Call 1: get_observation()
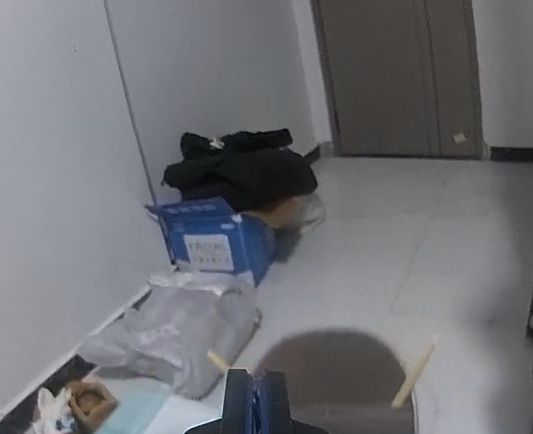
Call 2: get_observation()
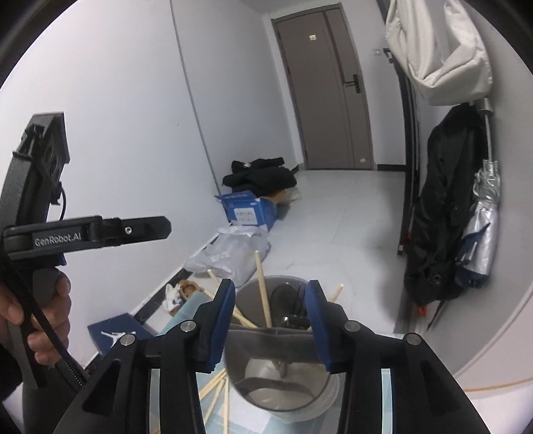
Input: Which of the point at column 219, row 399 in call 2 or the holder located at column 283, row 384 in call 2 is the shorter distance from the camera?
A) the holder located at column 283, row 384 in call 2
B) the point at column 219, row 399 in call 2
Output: A
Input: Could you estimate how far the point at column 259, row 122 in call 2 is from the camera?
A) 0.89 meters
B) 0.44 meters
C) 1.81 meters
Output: C
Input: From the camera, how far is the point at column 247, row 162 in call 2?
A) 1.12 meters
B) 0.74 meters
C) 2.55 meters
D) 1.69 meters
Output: D
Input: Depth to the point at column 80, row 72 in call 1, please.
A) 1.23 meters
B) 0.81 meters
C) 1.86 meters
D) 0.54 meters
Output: A
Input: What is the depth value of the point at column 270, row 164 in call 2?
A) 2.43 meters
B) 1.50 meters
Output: B
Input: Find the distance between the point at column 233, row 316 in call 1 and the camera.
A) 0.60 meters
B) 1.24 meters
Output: B
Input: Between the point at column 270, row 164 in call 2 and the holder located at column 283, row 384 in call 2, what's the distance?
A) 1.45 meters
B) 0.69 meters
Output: A
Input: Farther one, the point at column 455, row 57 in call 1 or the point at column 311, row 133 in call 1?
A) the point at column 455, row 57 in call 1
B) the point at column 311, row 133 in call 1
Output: B
